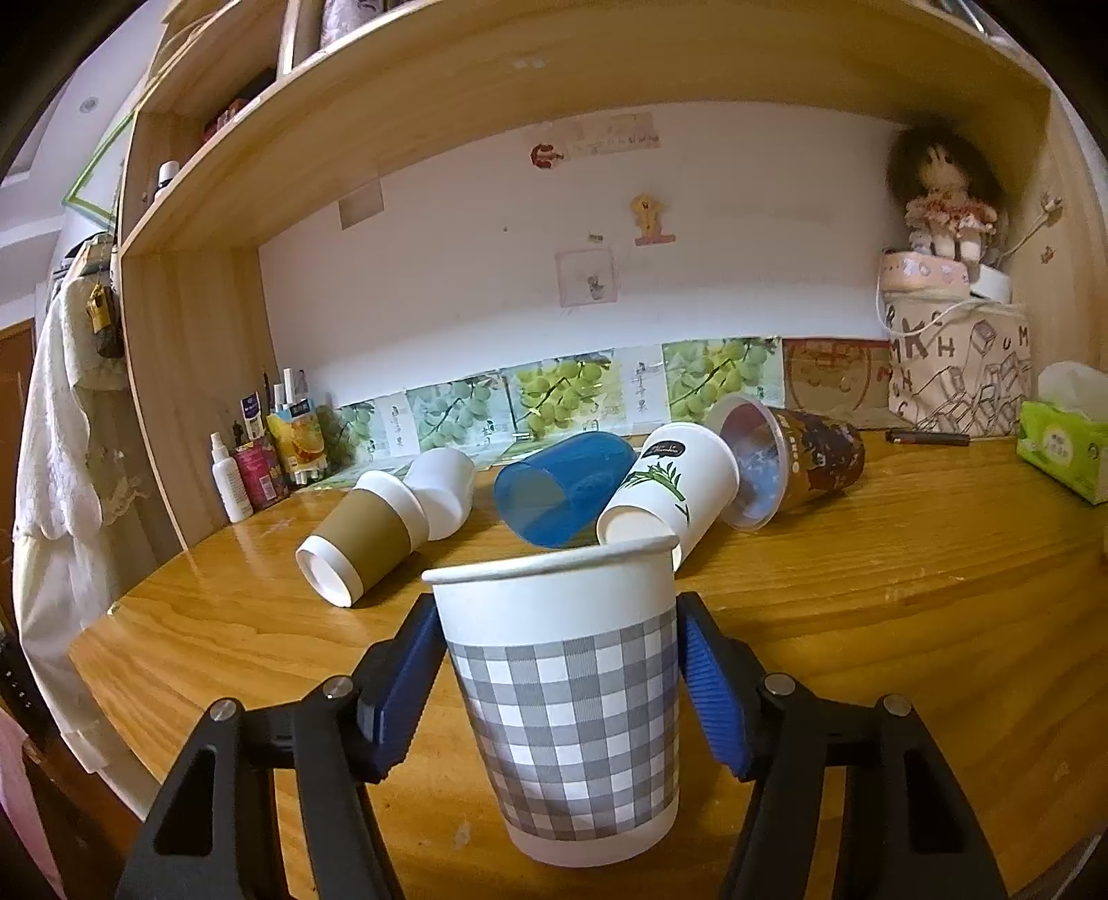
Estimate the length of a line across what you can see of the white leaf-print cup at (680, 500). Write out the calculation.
Actual size ≈ 5.8 cm
Opposite edges: (629, 470), (714, 521)
Size in pixels = √((714 - 629)² + (521 - 470)²) = 99 px
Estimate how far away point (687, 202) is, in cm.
41.6
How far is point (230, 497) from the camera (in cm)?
48.1
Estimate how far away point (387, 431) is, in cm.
61.6
